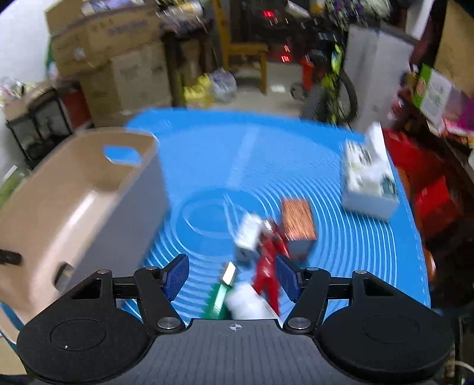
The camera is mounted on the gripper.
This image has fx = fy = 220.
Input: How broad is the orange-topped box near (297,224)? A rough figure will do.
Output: 4 centimeters
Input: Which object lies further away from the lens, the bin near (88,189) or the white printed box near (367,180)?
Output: The bin
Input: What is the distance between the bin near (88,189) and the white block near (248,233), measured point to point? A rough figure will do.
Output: 31 centimeters
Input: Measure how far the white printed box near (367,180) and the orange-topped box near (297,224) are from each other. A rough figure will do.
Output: 13 centimeters
